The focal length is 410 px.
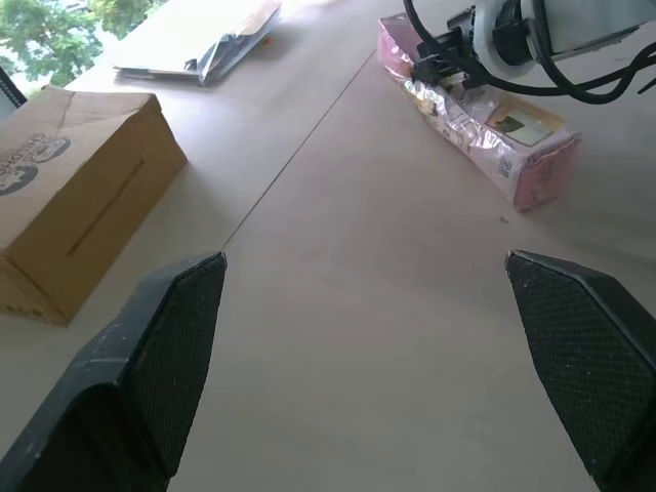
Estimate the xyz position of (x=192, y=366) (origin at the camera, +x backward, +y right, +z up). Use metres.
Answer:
(-0.076, -0.026, -0.022)

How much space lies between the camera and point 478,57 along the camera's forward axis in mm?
291

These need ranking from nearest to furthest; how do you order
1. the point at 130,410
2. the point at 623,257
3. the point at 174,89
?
the point at 130,410 < the point at 623,257 < the point at 174,89

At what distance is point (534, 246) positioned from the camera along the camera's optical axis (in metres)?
0.292

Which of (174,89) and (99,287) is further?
(174,89)

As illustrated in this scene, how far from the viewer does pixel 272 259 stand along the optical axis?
320 mm

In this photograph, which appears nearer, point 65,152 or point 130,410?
point 130,410

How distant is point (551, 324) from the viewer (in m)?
0.081

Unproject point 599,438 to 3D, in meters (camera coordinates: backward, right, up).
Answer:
(-0.067, 0.046, -0.032)

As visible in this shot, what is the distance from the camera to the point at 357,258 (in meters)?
0.307

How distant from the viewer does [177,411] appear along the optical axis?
70 millimetres

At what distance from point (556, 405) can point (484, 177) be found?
29.1 cm

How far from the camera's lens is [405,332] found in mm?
263

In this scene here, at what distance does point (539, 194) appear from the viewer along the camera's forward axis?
30.3 cm

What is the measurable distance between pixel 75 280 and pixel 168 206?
4.14 inches

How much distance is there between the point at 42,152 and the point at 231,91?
23.2 cm

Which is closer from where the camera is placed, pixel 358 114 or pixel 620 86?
pixel 620 86

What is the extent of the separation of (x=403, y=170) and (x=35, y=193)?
0.953ft

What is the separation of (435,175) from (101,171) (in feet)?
0.902

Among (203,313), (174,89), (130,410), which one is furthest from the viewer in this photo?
(174,89)

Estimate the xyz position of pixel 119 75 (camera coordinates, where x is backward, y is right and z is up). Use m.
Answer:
(-0.565, -0.295, 0.244)

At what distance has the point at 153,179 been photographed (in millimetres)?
374

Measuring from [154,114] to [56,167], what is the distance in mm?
94
